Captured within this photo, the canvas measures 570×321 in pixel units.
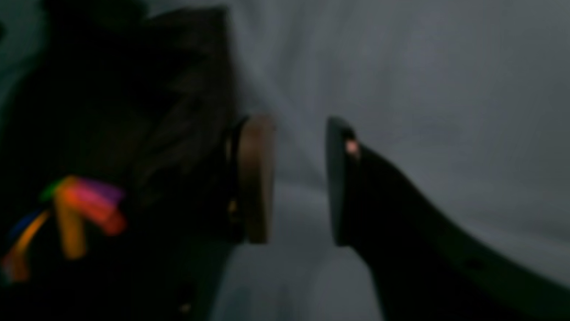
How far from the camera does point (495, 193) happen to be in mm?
178

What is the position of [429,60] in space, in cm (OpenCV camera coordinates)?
(10.2, -7.1, 20.7)

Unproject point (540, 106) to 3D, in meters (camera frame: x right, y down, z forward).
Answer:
(0.165, -0.035, 0.185)

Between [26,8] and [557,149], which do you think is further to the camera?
[26,8]

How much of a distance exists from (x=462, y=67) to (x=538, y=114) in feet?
0.182

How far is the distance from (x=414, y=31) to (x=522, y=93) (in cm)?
8.3

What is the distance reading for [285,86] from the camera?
0.225 meters

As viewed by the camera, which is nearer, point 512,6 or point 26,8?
point 512,6

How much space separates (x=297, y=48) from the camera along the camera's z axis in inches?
9.08

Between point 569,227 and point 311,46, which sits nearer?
point 569,227

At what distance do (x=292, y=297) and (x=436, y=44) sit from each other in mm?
197

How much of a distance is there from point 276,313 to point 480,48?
22.2 centimetres

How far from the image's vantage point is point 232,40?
0.244 meters

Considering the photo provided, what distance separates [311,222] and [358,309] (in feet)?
0.186

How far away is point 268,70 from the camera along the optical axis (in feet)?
0.760

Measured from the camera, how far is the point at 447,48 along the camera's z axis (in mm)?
206

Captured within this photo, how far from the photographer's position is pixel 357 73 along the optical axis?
0.216 meters

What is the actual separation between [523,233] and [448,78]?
0.107m

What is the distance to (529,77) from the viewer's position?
191 mm

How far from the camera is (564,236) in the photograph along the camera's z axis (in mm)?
165

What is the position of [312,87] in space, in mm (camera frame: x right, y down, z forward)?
(20, -54, 221)
